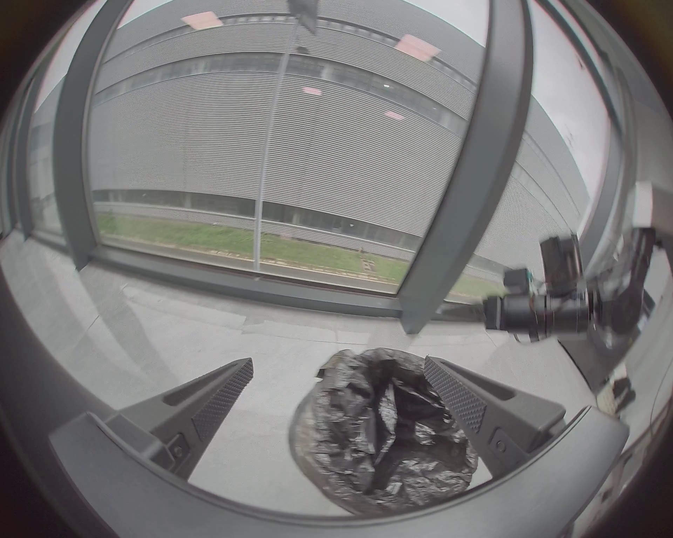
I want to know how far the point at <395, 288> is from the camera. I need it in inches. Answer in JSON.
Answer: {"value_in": 28.1}
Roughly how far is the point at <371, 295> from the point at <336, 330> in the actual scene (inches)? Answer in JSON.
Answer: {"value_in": 8.1}
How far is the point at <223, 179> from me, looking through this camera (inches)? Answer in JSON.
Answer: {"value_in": 17.4}
